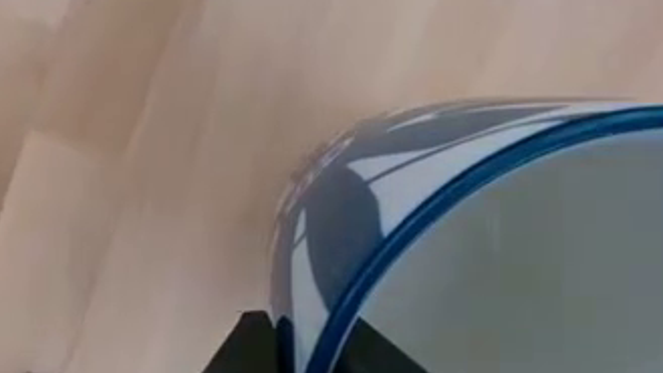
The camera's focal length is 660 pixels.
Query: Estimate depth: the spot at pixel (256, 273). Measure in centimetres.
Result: approximately 19.6 centimeters
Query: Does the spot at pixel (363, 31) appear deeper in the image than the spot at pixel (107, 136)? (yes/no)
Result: no
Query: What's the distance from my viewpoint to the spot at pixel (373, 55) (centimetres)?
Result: approximately 19.5 centimeters
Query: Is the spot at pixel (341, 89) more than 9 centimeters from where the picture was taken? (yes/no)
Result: yes
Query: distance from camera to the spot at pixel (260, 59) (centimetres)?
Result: approximately 18.4 centimeters
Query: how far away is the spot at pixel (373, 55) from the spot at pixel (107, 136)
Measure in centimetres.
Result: approximately 17.1 centimeters
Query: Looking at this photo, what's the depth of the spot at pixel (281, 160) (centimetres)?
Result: approximately 19.2 centimeters
